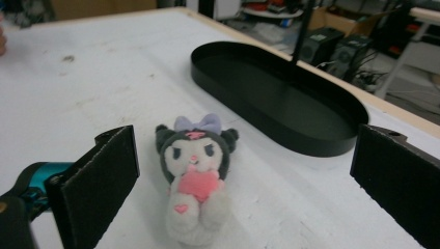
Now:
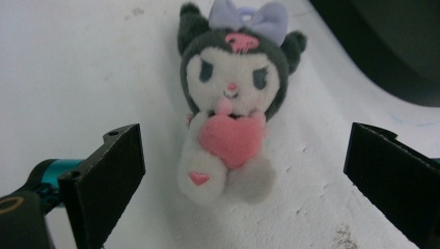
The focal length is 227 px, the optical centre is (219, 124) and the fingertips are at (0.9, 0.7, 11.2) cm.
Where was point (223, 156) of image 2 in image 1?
[194, 193]
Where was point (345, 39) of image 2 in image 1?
[263, 129]
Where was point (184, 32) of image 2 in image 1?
[159, 140]
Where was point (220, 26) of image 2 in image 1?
[181, 129]
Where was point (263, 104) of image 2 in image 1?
[214, 164]
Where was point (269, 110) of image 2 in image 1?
[220, 168]
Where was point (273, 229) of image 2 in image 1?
out of view
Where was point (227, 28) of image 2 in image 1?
[186, 130]
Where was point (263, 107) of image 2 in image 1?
[215, 166]
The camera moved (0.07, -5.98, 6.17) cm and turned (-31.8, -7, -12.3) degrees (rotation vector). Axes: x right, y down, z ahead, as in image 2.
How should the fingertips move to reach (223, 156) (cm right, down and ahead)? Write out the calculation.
In image 1: (194, 193)
Lens distortion: small
With the camera's turn undone = (194, 193) rotated by (31.8, 7, 12.3) degrees = (222, 61)
Parallax in y = 61 - 156 = -95 px
Pixels from centre = 61 - 124 = -63 px
Depth = (focal length * move down - pixels from centre * move ahead) / parallax = (227 * (-5.98) - (-63) * 6.17) / (-95) = (-1357.46 - (-388.71)) / (-95) = -968.75 / (-95) = 10.2 cm
Right of the camera = (x - centre x) * depth / focal length = (223 - 219) * 10.2 / 227 = 0.2 cm
Down from the camera = (y - centre y) * depth / focal length = (156 - 124) * 10.2 / 227 = 1.4 cm
Offset = (right, down, depth) - fingertips = (0.2, 1.4, 10.2) - (0.9, 0.7, 11.2) = (-0.7, 0.7, -1.0) cm
Between the fingers? yes
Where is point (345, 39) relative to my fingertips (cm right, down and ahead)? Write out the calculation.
In image 1: (263, 129)
Lens distortion: small
With the camera's turn undone = (263, 129) rotated by (31.8, 7, 12.3) degrees = (315, 4)
Parallax in y = 4 - 39 = -35 px
Pixels from centre = 4 - 124 = -120 px
Depth = (focal length * move down - pixels from centre * move ahead) / parallax = (227 * (-5.98) - (-120) * 6.17) / (-35) = (-1357.46 - (-740.4)) / (-35) = -617.06 / (-35) = 17.6 cm
Right of the camera = (x - centre x) * depth / focal length = (345 - 219) * 17.6 / 227 = 9.8 cm
Down from the camera = (y - centre y) * depth / focal length = (39 - 124) * 17.6 / 227 = -6.6 cm
Offset = (right, down, depth) - fingertips = (9.8, -6.6, 17.6) - (0.9, 0.7, 11.2) = (8.9, -7.3, 6.4) cm
Between the fingers? no
